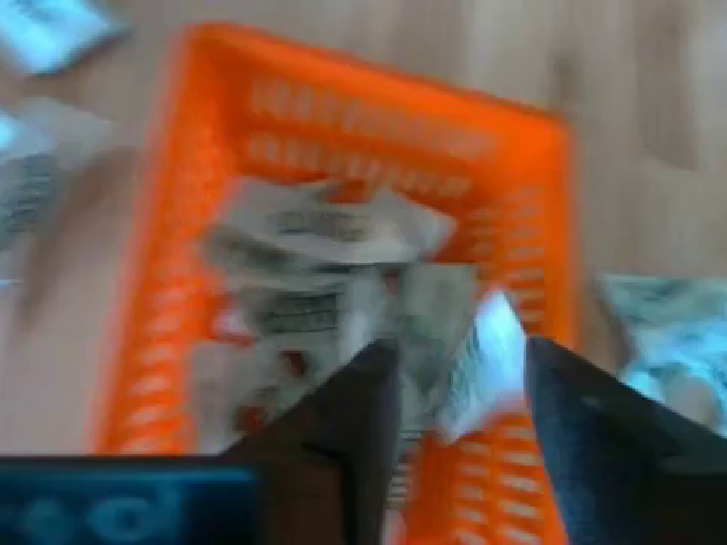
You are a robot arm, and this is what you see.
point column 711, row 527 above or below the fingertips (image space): below
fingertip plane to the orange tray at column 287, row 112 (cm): 6.0
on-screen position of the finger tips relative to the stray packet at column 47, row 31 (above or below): below
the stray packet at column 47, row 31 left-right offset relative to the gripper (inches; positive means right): -5.2
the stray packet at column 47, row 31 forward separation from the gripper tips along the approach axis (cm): 7.7
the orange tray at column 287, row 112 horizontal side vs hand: left
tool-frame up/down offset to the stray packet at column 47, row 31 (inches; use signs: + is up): 3.0
